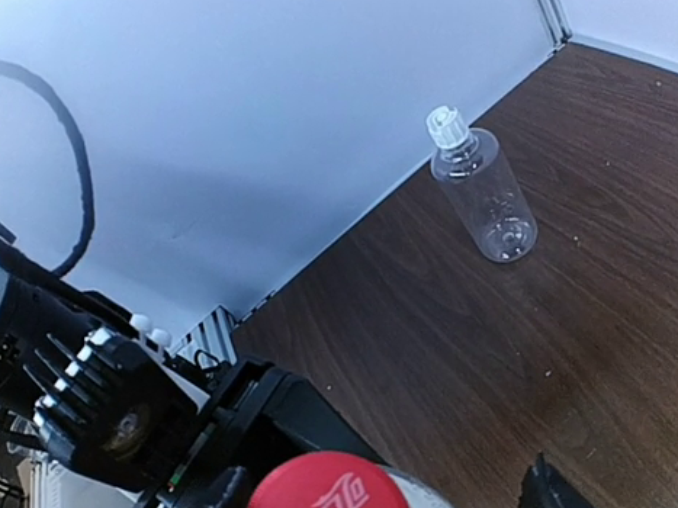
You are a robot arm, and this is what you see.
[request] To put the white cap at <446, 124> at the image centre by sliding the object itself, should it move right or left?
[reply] left
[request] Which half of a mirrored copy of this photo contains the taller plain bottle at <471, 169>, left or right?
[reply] left
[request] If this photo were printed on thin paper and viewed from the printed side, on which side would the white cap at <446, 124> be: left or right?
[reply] right
